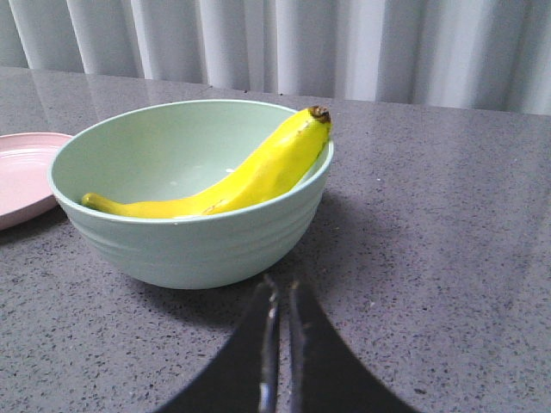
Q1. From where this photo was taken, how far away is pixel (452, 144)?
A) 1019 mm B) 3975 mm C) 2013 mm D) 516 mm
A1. D

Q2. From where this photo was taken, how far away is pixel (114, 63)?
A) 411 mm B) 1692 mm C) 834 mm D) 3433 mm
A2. C

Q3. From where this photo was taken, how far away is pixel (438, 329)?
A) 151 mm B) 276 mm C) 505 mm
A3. B

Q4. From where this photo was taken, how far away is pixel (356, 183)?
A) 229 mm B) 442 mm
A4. B

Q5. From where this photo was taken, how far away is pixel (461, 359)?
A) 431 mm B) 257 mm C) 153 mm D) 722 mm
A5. B

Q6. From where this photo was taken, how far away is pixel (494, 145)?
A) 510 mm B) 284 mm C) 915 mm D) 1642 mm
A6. A

